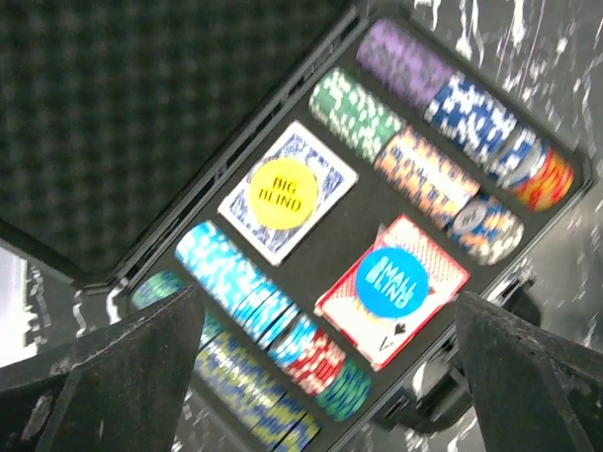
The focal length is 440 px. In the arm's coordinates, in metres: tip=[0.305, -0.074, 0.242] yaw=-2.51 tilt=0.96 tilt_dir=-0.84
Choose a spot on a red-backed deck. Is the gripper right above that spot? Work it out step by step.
Red-backed deck: pixel (439, 270)
Where the gripper would land: (361, 289)
Offset right in the picture ≈ 0.053 m
Offset up in the picture ≈ 0.013 m
Picture right, in the arm's axes = (cos(yaw), sin(yaw)) = (cos(-2.51), sin(-2.51)) = (-0.807, -0.590)
Picture up, in the arm's axes = (-sin(yaw), cos(yaw)) = (0.590, -0.807)
Move = offset right * picture right + offset up * picture up = 0.053 * (-0.807, -0.590) + 0.013 * (0.590, -0.807) = (-0.035, -0.042) m
New position = tip + move = (0.305, -0.074) + (-0.035, -0.042) = (0.270, -0.116) m
Length of the move = sqrt((-0.035)^2 + (-0.042)^2) = 0.055 m
Lined up (within 0.02 m)? 0.055 >= 0.02, so no
